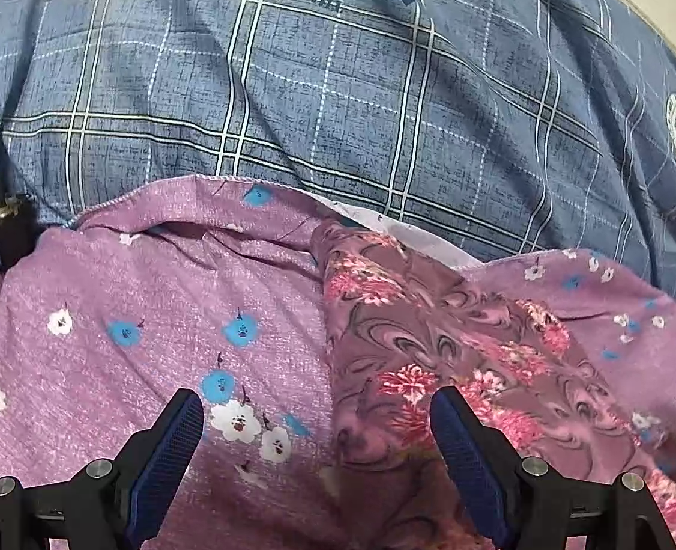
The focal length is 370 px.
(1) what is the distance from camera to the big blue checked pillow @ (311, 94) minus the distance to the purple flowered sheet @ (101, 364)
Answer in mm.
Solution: 100
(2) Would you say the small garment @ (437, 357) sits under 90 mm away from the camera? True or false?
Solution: false
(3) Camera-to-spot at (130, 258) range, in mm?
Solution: 232
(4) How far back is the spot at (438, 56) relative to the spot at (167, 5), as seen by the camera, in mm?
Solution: 50
